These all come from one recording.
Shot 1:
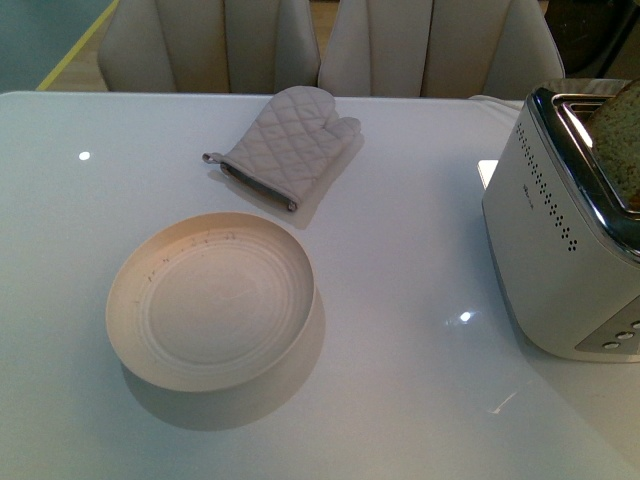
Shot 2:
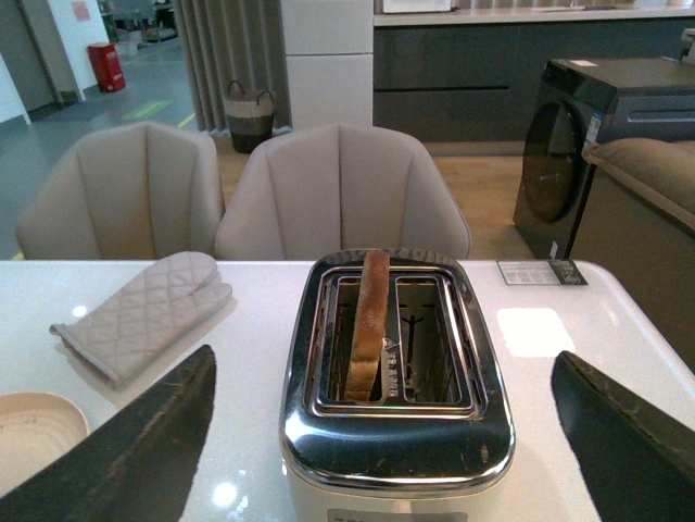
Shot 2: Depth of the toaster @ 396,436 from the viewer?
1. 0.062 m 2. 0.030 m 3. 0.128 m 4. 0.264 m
4

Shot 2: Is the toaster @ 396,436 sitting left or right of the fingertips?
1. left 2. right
2

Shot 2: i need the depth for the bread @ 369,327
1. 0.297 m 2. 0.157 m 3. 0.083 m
1

